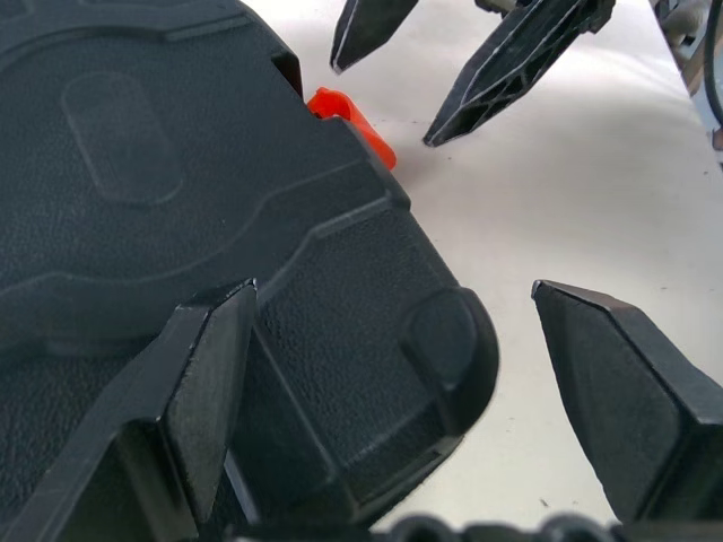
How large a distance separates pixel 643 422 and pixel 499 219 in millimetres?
139

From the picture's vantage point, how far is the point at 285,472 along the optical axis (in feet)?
0.31

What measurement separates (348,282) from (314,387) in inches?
1.11

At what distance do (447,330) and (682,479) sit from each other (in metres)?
0.06

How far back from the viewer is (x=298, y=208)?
0.12 m

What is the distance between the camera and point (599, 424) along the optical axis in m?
0.08

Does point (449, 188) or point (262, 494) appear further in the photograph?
point (449, 188)

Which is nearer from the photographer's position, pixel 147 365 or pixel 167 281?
pixel 147 365

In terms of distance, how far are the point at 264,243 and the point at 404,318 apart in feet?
0.13

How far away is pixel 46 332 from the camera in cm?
9.4

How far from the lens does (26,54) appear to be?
0.13 meters

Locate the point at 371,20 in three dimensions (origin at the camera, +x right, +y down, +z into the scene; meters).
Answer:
(0.004, -0.100, 0.174)

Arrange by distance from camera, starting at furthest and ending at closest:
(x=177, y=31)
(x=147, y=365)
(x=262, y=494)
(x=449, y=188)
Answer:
(x=449, y=188) > (x=177, y=31) > (x=262, y=494) > (x=147, y=365)

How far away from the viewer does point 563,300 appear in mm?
91

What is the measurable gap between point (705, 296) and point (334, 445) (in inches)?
6.83

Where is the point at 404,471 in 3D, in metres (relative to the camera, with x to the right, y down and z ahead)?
(0.010, 0.045, 0.102)

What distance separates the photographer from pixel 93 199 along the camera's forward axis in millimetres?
110

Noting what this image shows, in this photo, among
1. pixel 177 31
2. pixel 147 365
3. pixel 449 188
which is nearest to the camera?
pixel 147 365

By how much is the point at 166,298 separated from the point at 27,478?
1.65 inches

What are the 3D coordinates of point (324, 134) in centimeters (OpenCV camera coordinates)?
(-1.1, -4.2, 13.5)

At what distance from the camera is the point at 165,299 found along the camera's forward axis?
4.03 inches

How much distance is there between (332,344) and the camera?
10.8 centimetres

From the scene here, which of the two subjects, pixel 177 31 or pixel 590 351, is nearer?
pixel 590 351
